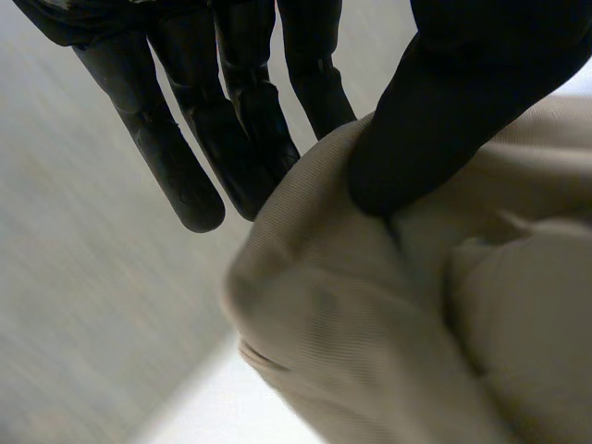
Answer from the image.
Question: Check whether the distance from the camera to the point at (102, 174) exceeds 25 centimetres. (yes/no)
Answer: yes

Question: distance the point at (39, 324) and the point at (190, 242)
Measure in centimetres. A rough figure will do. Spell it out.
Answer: twenty-five centimetres

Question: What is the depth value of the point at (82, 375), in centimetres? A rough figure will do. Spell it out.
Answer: fifty-six centimetres

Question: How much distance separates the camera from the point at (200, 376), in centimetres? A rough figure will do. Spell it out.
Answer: fifty-six centimetres

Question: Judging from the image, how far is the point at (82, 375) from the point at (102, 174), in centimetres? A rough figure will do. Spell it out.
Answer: thirty-one centimetres

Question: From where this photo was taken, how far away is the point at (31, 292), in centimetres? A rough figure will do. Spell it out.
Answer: fifty-three centimetres

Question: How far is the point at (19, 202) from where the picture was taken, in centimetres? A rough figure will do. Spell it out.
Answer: fifty-one centimetres

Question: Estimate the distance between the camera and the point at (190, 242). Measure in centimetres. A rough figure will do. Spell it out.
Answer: sixty-one centimetres

